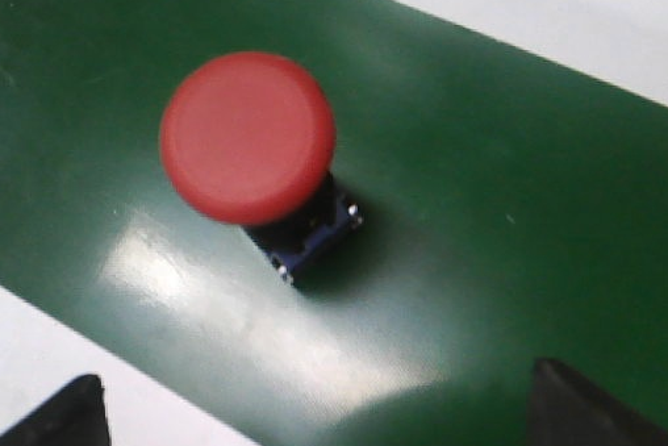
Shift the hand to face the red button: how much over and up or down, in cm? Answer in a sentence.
Translate 2 cm to the left and 5 cm up.
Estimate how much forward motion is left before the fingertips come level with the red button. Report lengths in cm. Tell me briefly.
Something like 3 cm.
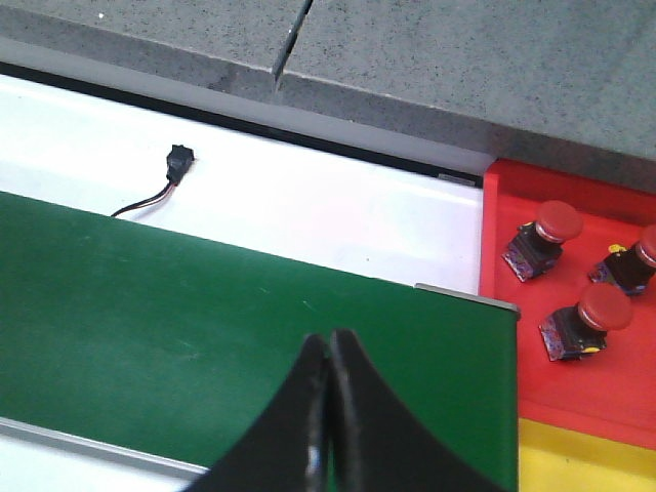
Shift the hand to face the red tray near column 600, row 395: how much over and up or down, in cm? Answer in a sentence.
Translate 22 cm to the right and 19 cm down.
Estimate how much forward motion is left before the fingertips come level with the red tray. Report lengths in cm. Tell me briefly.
Something like 23 cm.
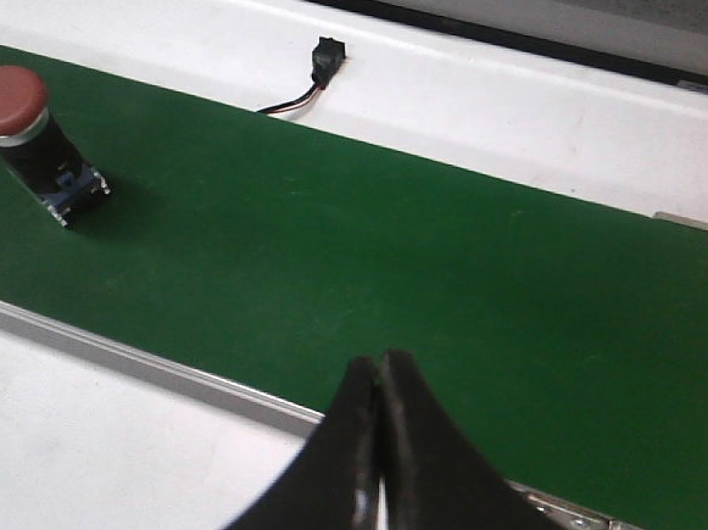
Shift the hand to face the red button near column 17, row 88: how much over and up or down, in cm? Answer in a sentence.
Translate 15 cm to the left and 4 cm up.
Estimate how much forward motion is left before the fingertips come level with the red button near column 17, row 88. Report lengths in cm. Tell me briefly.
Something like 15 cm.
